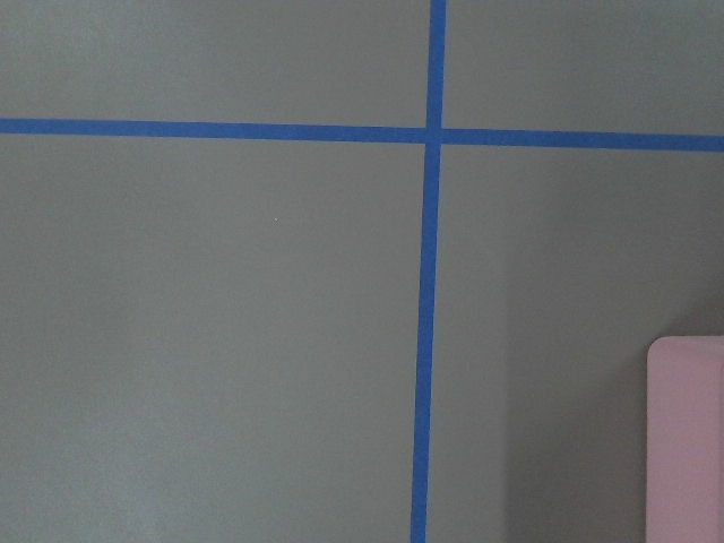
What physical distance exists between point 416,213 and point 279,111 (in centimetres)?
10.9

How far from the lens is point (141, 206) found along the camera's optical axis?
0.343m

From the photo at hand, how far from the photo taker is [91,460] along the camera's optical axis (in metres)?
0.349

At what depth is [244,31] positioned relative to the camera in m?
0.337

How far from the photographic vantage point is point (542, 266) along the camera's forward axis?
0.333 m

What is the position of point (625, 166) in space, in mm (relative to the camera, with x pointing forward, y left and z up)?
(329, -164, 67)

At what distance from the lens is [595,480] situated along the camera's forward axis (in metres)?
0.335

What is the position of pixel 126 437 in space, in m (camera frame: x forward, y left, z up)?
(0.348, 0.156, -0.108)

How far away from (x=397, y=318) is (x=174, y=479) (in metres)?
0.182

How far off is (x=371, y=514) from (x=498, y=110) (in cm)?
27.1

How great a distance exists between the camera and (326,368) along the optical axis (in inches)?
13.42

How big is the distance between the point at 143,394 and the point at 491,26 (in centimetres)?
32.6

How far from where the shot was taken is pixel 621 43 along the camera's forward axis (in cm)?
32.6

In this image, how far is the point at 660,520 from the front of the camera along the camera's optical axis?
0.310 m

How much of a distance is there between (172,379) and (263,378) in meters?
0.060

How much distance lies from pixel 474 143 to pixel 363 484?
0.231m

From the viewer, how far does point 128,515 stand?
0.349 meters

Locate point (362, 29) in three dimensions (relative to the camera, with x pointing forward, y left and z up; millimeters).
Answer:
(334, 0, 155)
